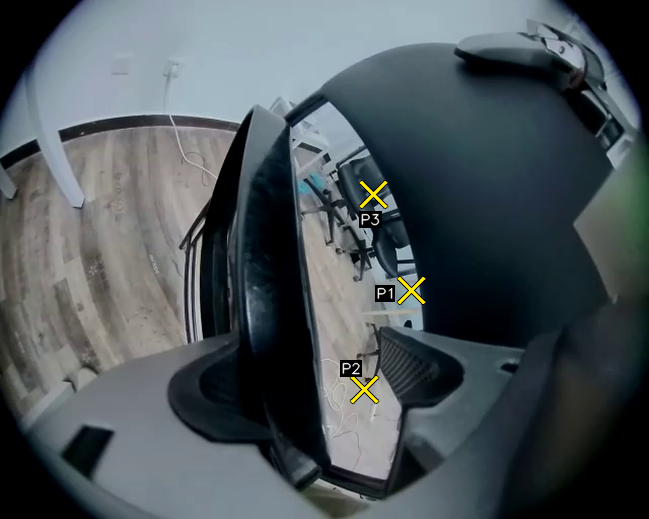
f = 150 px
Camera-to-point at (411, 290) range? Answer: About 2.23 m.
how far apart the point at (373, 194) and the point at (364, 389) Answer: About 2.11 m.
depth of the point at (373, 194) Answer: About 1.40 m.
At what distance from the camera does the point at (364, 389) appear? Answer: About 1.35 m.
